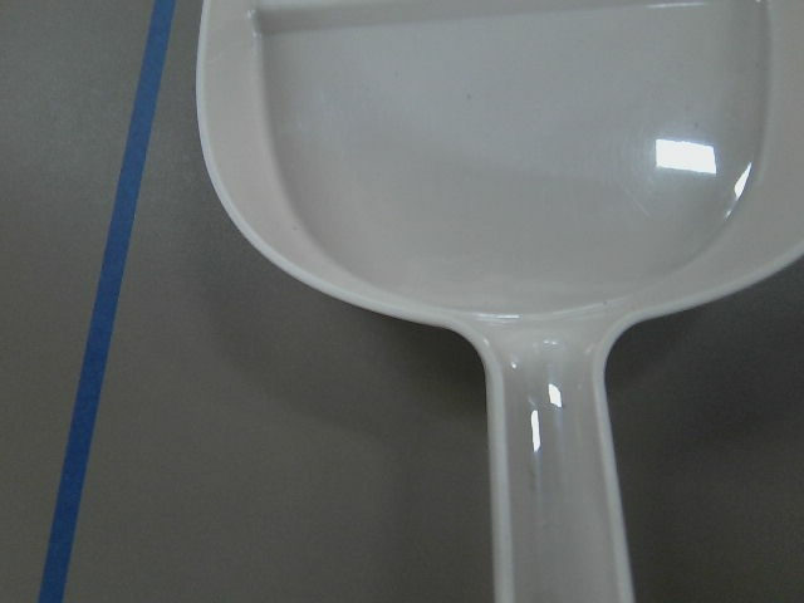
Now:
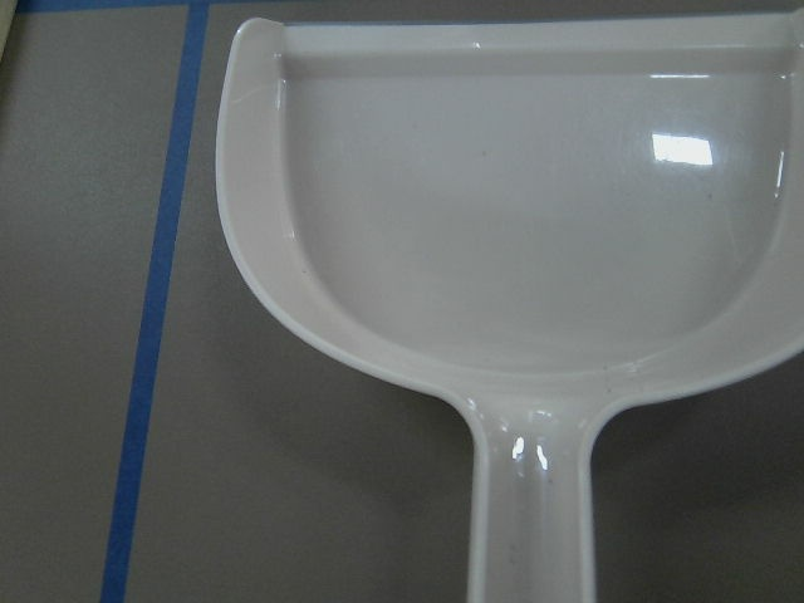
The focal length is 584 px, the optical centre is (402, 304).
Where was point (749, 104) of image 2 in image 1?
[731, 32]
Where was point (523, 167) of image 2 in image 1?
[505, 107]
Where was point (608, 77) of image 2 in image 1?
[588, 12]
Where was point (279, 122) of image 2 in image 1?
[258, 76]
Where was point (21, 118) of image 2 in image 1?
out of view
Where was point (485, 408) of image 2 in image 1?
moved
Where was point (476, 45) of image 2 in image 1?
out of view
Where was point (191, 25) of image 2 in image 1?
out of view
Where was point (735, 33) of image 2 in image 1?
out of view
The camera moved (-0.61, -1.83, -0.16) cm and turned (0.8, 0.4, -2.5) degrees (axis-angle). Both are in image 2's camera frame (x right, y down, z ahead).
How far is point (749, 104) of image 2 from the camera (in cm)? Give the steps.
Match in image 1: (731, 32)
Lens distortion: small
Corrected for the turn = (731, 32) rotated by (-0.8, -0.4, 2.5) degrees = (735, 57)
Parallax in y = 57 - 104 = -47 px
Pixels from centre = 57 - 304 = -247 px
Depth = (focal length × move down - pixels from centre × move ahead) / parallax = (584 × (-1.83) - (-247) × (-0.16)) / (-47) = (-1068.72 - 39.52) / (-47) = -1108.24 / (-47) = 23.6 cm
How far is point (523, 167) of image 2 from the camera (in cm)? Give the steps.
Match in image 1: (505, 107)
Lens distortion: small
Corrected for the turn = (505, 107) rotated by (-0.8, -0.4, 2.5) degrees = (509, 121)
Parallax in y = 121 - 167 = -46 px
Pixels from centre = 121 - 304 = -183 px
Depth = (focal length × move down - pixels from centre × move ahead) / parallax = (584 × (-1.83) - (-183) × (-0.16)) / (-46) = (-1068.72 - 29.28) / (-46) = -1098 / (-46) = 23.9 cm
